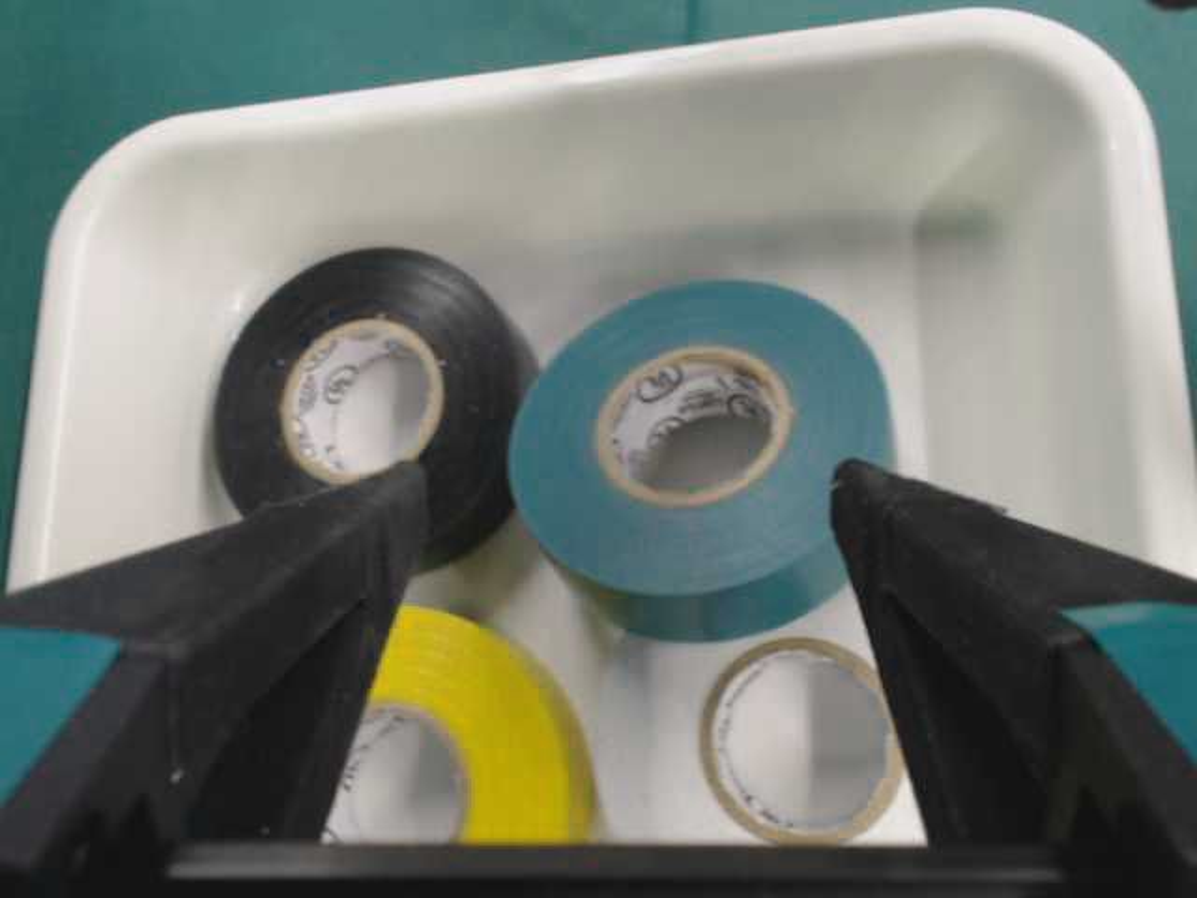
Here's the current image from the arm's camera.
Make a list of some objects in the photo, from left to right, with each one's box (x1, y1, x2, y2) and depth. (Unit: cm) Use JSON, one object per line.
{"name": "white plastic bin", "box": [9, 11, 1197, 842], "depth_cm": 24.2}
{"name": "black tape roll", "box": [215, 249, 537, 569], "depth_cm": 25.7}
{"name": "yellow tape roll", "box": [370, 606, 593, 844], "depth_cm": 22.6}
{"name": "blue tape roll", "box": [509, 281, 890, 640], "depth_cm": 19.9}
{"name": "white tape roll", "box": [699, 638, 903, 844], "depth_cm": 22.8}

